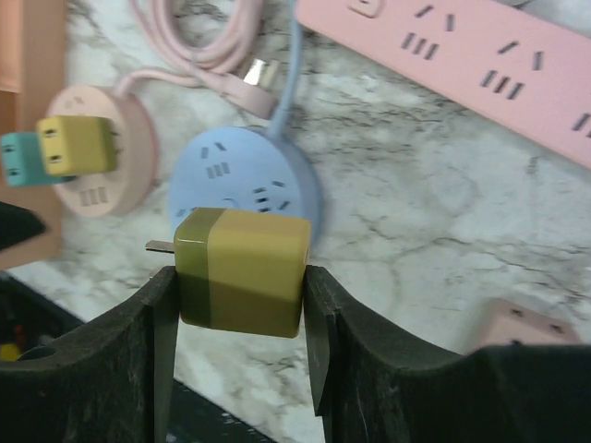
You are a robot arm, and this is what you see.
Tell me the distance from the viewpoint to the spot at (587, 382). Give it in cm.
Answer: 3.5 cm.
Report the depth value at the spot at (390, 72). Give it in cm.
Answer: 23.4 cm.
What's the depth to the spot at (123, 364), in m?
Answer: 0.074 m.
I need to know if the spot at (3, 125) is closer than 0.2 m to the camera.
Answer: No.
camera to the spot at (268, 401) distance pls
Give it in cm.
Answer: 31.2 cm.
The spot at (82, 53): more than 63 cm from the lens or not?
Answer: No.
